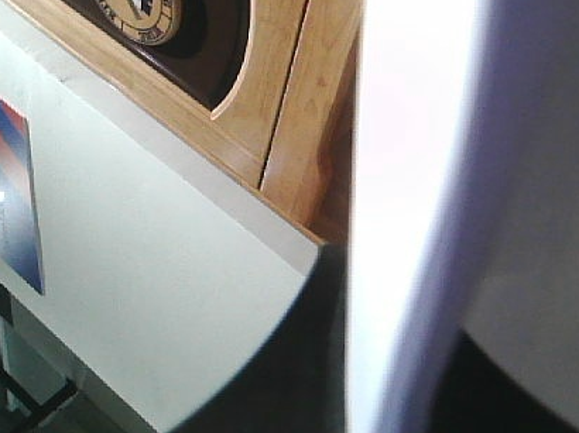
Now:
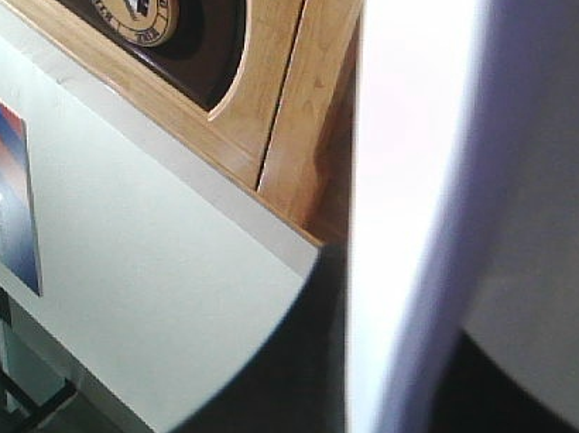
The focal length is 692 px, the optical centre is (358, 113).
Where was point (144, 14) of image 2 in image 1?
[148, 13]
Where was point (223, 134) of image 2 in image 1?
[226, 133]
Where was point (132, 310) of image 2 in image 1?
[133, 309]
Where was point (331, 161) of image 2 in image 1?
[333, 160]
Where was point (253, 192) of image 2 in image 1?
[255, 191]
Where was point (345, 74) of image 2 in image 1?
[348, 73]
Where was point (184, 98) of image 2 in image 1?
[187, 96]
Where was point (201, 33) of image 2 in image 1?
[204, 31]
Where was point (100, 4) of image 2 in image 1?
[104, 3]
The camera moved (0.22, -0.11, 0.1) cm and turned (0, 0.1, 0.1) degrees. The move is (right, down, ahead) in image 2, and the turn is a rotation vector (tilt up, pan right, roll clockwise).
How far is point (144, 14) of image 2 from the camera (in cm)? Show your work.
In image 1: (148, 13)
Lens distortion: small
Corrected for the turn = (148, 13) rotated by (0, -0.1, -0.1) degrees = (147, 13)
Disparity in x = 147 - 144 = 3 px, too small to triangulate
Depth by eye: about 85.5 cm
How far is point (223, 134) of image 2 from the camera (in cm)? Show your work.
In image 1: (226, 133)
Lens distortion: small
Corrected for the turn = (226, 133) rotated by (0, -0.1, -0.1) degrees = (225, 133)
Disparity in x = 225 - 223 = 2 px, too small to triangulate
Depth by eye: about 89.6 cm
